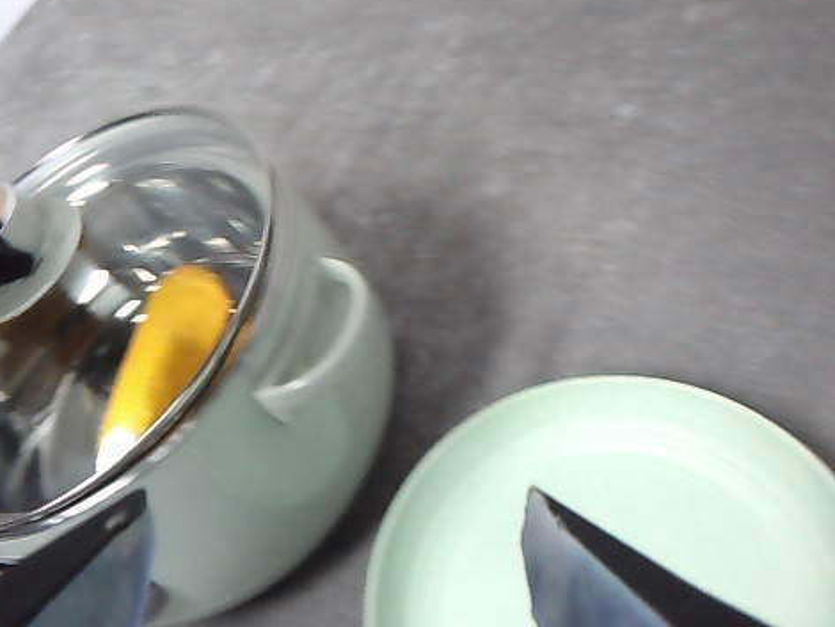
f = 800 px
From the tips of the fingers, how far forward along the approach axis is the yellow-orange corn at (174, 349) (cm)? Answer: 28.7 cm
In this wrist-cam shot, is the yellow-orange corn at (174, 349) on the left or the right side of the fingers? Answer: left
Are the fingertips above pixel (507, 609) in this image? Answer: yes
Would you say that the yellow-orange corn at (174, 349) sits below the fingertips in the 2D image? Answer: no
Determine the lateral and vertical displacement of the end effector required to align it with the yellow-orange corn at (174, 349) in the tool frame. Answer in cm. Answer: 8.8 cm to the left; 8.0 cm down
